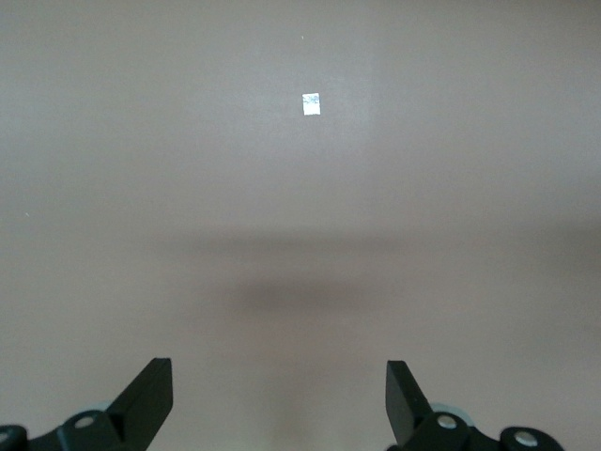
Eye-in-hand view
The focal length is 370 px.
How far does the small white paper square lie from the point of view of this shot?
Its depth is about 53.7 centimeters.
